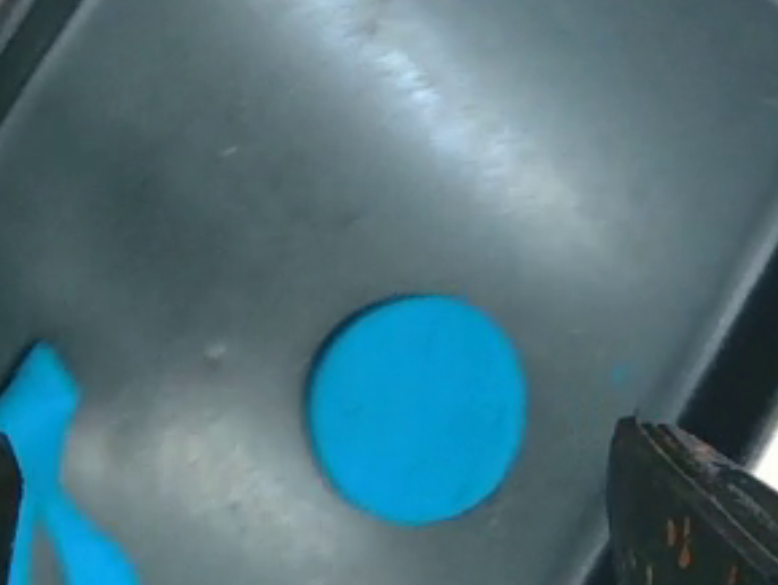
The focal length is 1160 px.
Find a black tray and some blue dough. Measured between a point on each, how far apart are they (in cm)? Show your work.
Black tray: at (441, 36), depth ≈ 32.1 cm
Blue dough: at (417, 379), depth ≈ 32.2 cm
Difference across the image ≈ 9.5 cm
Depth difference = 32.2 − 32.1 = 0.1 cm
Total distance = √(difference across the image² + depth difference²) = √(9.5² + 0.1²) = 9.5 cm
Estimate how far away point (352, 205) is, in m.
0.317
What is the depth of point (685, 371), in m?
0.354
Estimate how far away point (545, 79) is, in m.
0.331
